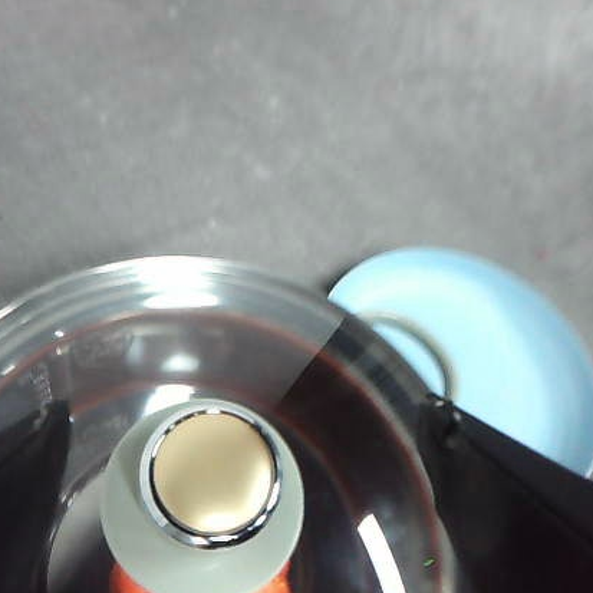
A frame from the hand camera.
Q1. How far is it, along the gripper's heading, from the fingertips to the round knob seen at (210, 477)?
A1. 57 millimetres

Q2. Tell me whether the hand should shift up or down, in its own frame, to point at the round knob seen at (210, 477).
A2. down

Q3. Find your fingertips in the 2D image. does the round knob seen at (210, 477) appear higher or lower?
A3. lower

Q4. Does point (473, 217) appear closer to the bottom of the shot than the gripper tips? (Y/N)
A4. N

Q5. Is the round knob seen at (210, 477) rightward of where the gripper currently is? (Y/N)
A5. N

